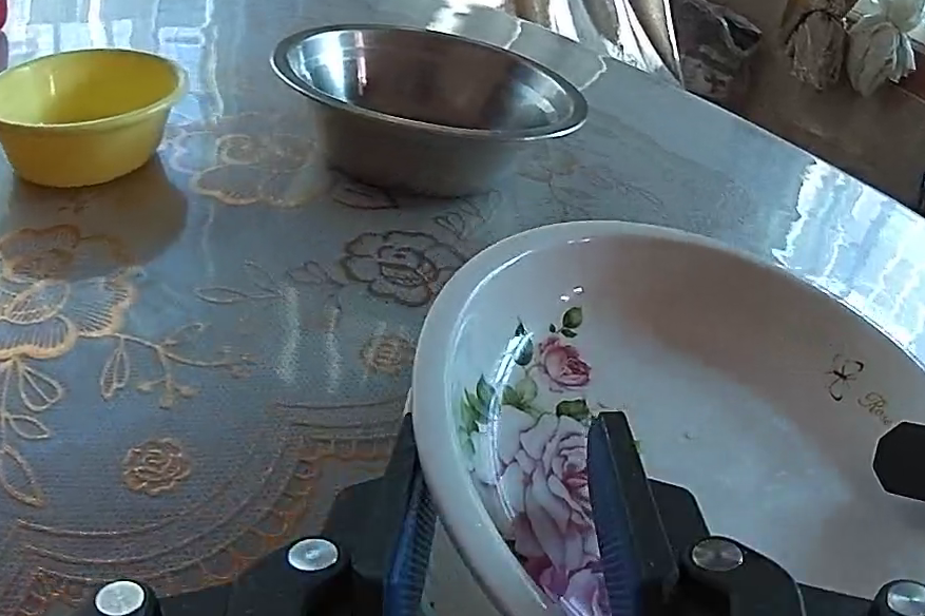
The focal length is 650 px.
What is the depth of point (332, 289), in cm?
25.1
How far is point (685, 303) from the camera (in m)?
0.174
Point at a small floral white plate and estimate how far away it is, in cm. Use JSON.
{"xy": [756, 390], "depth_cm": 16.8}
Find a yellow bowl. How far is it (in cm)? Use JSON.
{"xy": [99, 138], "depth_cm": 24.0}
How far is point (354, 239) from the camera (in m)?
0.285
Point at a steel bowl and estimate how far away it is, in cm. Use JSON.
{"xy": [434, 129], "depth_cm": 27.6}
